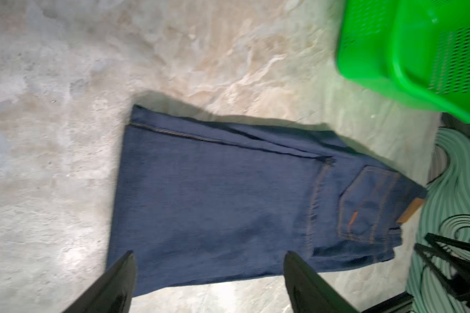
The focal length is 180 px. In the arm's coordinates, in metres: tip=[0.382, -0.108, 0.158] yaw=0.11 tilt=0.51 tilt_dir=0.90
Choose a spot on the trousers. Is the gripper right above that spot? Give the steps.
Trousers: pixel (230, 194)
Going straight down, the gripper lands at: (166, 188)
Offset right in the picture ≈ 0.091 m
Offset up in the picture ≈ -0.020 m
Picture right, in the arm's axes = (cos(yaw), sin(yaw)) = (cos(0.11), sin(0.11)) = (0.994, 0.110)
Picture up, in the arm's axes = (-sin(yaw), cos(yaw)) = (-0.110, 0.994)
Move = offset right × picture right + offset up × picture up = 0.091 × (0.994, 0.110) + (-0.020) × (-0.110, 0.994) = (0.093, -0.010) m
Target = tip + move = (0.382, -0.108) + (0.093, -0.010) = (0.475, -0.118) m
Length of the move = √(0.093² + (-0.010)²) = 0.094 m
Lined up (within 0.02 m)? 0.094 ≥ 0.02, so no
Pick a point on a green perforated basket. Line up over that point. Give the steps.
Green perforated basket: pixel (384, 61)
Going straight down, the gripper lands at: (166, 188)
Offset right in the picture ≈ 0.285 m
Offset up in the picture ≈ 0.152 m
Picture right, in the arm's axes = (cos(yaw), sin(yaw)) = (cos(0.11), sin(0.11)) = (0.994, 0.110)
Picture up, in the arm's axes = (-sin(yaw), cos(yaw)) = (-0.110, 0.994)
Move = offset right × picture right + offset up × picture up = 0.285 × (0.994, 0.110) + 0.152 × (-0.110, 0.994) = (0.267, 0.182) m
Target = tip + move = (0.382, -0.108) + (0.267, 0.182) = (0.649, 0.074) m
Length of the move = √(0.267² + 0.182²) = 0.323 m
Lined up before the move (within 0.02 m)? 0.323 ≥ 0.02, so no
